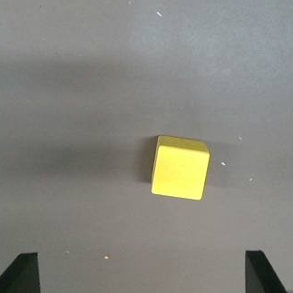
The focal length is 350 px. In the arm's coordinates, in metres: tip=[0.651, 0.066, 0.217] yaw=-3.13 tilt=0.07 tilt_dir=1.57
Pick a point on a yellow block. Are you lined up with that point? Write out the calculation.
Yellow block: at (180, 168)
Spot straight below the gripper: (153, 147)
Offset right in the picture ~ 0.027 m
Offset up in the picture ~ -0.010 m
Picture right, in the arm's axes = (cos(yaw), sin(yaw)) = (cos(-3.13), sin(-3.13)) = (-1.000, -0.012)
Picture up, in the arm's axes = (-sin(yaw), cos(yaw)) = (0.012, -1.000)
Move = offset right * picture right + offset up * picture up = 0.027 * (-1.000, -0.012) + (-0.010) * (0.012, -1.000) = (-0.027, 0.010) m
New position = tip + move = (0.651, 0.066) + (-0.027, 0.010) = (0.624, 0.076) m
Length of the move = sqrt((-0.027)**2 + 0.010**2) = 0.029 m
Lined up (within 0.02 m)? 0.029 >= 0.02, so no
